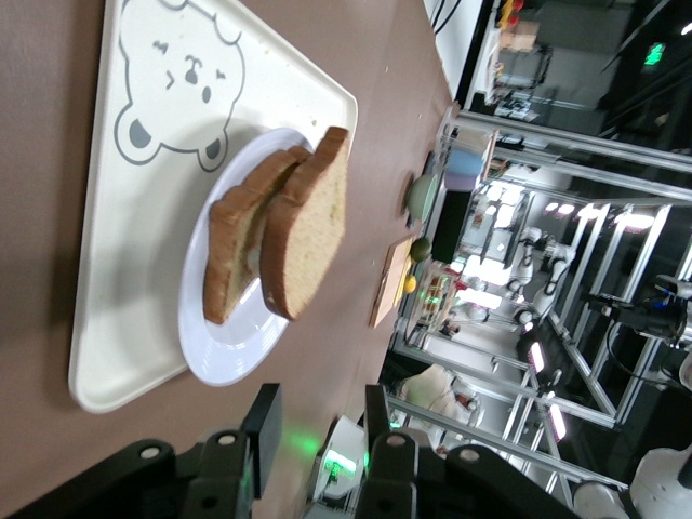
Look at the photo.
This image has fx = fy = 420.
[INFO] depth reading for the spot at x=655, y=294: 35.7 in
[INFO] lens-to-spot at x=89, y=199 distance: 8.6 in
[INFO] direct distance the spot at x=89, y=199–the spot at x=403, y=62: 24.7 in
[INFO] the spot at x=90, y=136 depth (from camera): 8.3 in
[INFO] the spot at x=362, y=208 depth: 29.1 in
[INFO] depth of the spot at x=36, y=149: 7.4 in
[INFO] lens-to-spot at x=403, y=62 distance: 28.1 in
